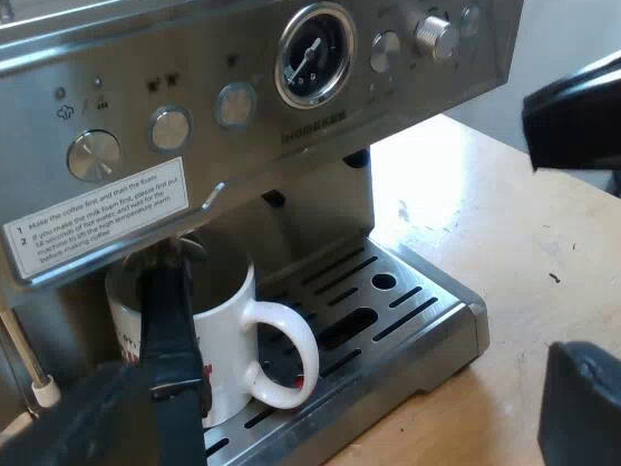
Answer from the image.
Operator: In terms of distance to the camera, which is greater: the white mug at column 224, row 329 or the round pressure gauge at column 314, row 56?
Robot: The white mug
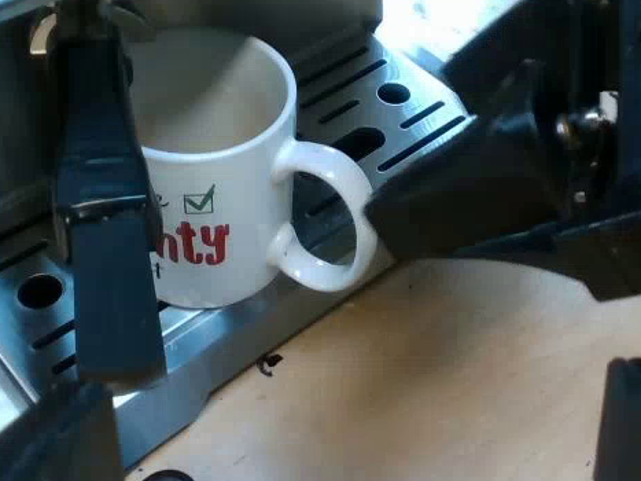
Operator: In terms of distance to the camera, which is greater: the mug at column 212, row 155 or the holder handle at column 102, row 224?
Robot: The mug
